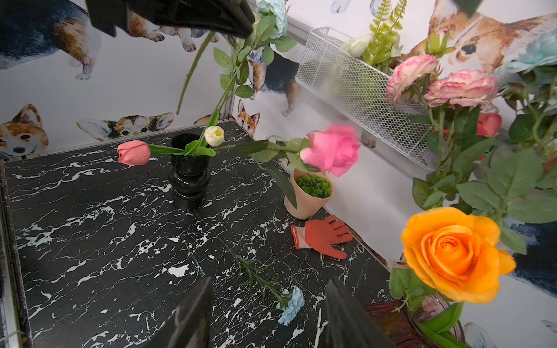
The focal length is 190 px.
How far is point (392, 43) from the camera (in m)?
0.388
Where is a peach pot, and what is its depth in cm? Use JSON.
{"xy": [303, 206], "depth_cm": 57.7}
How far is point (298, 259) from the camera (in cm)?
53.7
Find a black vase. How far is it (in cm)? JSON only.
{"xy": [190, 178], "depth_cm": 47.0}
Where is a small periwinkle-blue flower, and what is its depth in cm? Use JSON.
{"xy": [291, 304], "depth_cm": 40.8}
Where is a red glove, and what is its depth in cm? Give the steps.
Position in the image: (322, 235)
Opposite edges: (317, 251), (324, 219)
Apparent span = sqrt((324 - 317)^2 + (251 - 219)^2) = 33 px
Actual span: about 9.8 cm
Depth = focal length * actual span / apparent span = 190 * 9.8 / 33 = 56.4 cm
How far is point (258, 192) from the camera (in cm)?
66.0
